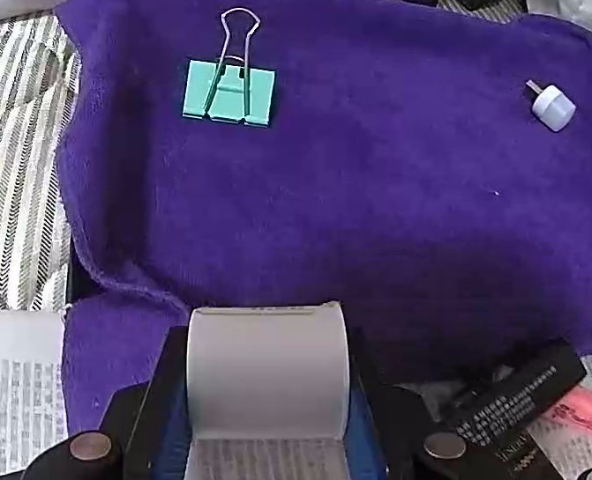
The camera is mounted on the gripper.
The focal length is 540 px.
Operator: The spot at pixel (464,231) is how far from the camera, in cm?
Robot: About 24.7 cm
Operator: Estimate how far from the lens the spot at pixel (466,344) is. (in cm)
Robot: About 21.0 cm
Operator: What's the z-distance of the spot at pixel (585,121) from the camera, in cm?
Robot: About 32.8 cm
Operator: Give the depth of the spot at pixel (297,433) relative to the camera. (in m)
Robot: About 0.105 m
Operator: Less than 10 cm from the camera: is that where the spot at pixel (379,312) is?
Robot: Nope
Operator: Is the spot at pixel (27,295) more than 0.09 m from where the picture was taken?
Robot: Yep
